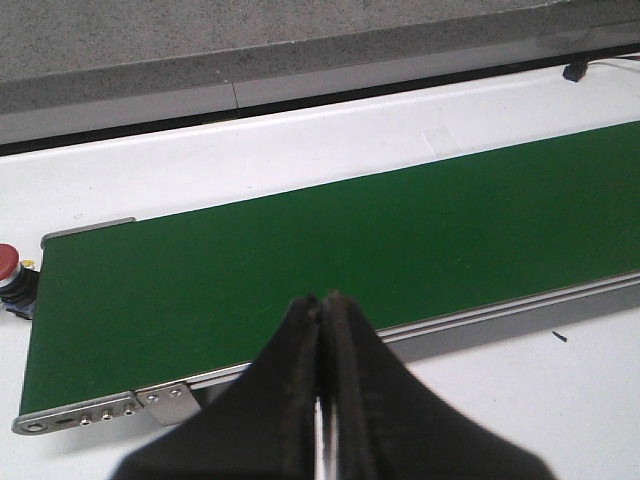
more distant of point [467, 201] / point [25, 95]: Point [25, 95].
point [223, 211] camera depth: 424 mm.
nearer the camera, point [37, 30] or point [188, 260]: Point [188, 260].
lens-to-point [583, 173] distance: 427 mm.
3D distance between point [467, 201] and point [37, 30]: 509 mm.
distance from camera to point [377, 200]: 422 mm.
